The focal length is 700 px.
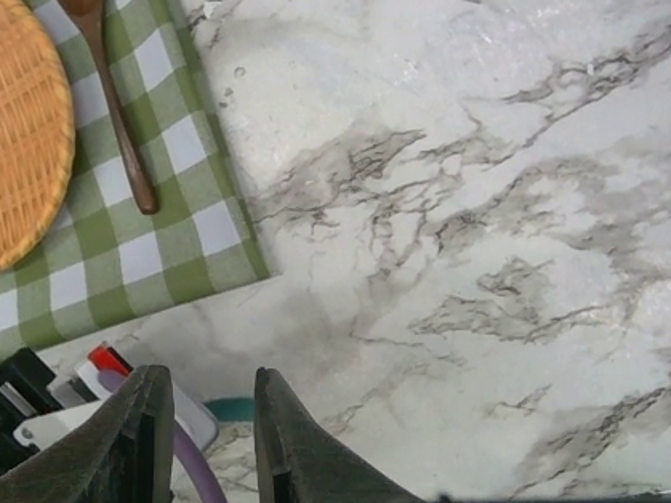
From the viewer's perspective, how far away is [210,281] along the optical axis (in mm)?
374

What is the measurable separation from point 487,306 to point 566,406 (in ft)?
0.21

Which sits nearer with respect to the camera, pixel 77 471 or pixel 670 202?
pixel 77 471

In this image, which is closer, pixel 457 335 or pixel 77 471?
pixel 77 471

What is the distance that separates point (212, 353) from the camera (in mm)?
395

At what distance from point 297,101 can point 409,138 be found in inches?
2.40

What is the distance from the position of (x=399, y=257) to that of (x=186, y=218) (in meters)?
0.12

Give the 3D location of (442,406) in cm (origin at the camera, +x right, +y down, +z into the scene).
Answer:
(5.6, 8.2, 37.6)

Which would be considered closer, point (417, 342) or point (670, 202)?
point (670, 202)

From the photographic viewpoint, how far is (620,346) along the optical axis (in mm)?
357

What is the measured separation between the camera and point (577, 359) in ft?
1.19

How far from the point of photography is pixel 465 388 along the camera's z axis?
372 mm

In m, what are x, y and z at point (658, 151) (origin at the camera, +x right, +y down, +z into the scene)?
(0.146, -0.045, 0.344)

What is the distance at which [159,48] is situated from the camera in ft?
1.19

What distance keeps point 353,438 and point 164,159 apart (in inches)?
7.34

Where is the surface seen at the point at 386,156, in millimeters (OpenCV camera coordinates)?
(25, -48, 365)

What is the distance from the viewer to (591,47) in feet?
1.13

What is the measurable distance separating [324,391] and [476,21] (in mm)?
204

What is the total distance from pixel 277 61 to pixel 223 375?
0.578ft

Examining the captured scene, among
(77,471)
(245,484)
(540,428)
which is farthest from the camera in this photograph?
(245,484)

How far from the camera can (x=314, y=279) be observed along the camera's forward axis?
379 millimetres

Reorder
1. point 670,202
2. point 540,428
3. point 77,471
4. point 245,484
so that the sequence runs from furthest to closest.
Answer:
point 245,484 → point 540,428 → point 670,202 → point 77,471

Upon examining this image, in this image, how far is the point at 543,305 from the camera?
1.183 feet
